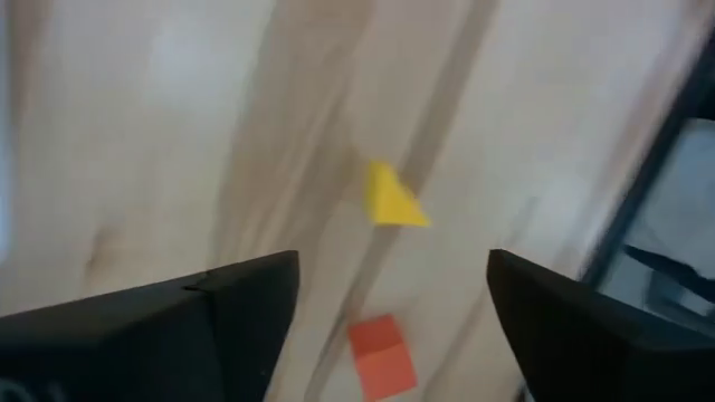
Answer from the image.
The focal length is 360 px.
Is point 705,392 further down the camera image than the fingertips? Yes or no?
yes
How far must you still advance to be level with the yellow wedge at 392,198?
approx. 0.070m
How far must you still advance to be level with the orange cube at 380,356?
approx. 0.059m
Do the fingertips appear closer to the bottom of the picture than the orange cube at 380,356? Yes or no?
no
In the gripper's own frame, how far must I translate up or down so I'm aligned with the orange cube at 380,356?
down: 0.090m
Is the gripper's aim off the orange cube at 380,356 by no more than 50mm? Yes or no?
no
